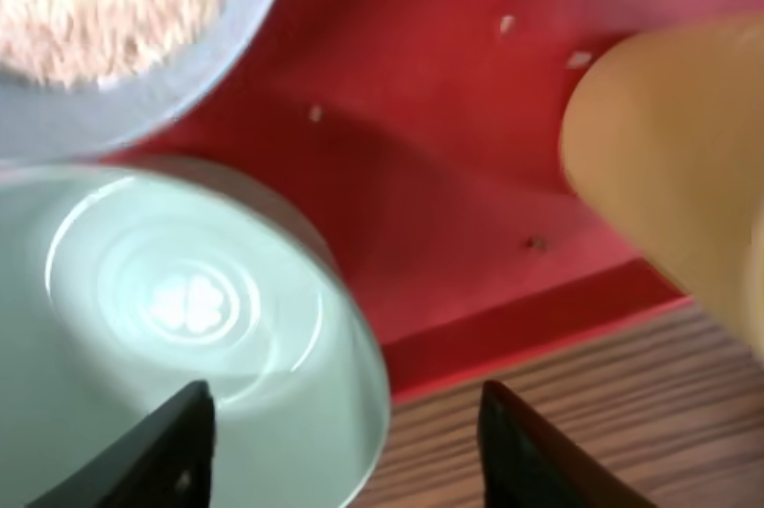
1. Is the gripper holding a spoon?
No, it isn't.
2. Estimate the straight-line distance from the gripper tips to the pale green bowl at column 116, row 320. In cm, please. Use a full sentence.
The distance from the fingertips to the pale green bowl at column 116, row 320 is 10.1cm.
3. is the yellow cup at column 727, row 179 left of the jaws
no
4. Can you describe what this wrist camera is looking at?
A shiny pale green bowl and part of a grey container holding rice-like grains sit at the left, with a tan, rounded object at the right. Between them is a red tray-like surface with a few stray bits on it, and a striped brown wood-look surface shows below. Two dark gripper fingertips reach in from the bottom edge.
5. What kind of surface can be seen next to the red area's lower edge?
A brown, striped wood-look surface is next to it.
